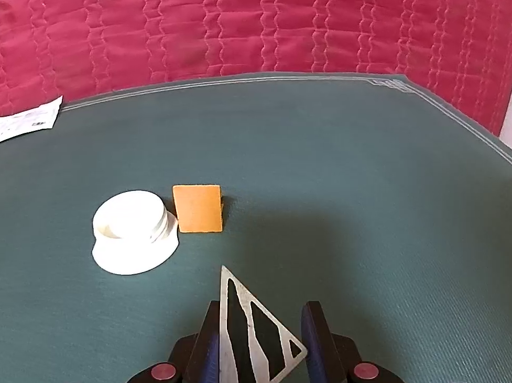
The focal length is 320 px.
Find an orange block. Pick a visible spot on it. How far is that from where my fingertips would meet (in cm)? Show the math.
Where the fingertips would meet: pixel (267, 312), depth: about 13.1 cm
Orange block: pixel (197, 201), depth: about 20.1 cm
Forward = object depth - fingertip depth = 20.1 - 13.1 = 7.0 cm
Right of the fingertips: about -4.5 cm
Down from the fingertips: about -5.2 cm
Total distance = sqrt(forward^2 + right^2 + down^2) = sqrt(7.0^2 + (-4.5)^2 + (-5.2)^2) = 9.8 cm
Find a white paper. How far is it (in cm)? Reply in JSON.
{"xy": [43, 116], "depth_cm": 38.2}
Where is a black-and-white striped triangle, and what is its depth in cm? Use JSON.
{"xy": [258, 350], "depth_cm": 9.6}
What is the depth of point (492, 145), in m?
0.369
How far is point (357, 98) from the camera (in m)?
0.443
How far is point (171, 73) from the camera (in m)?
0.492
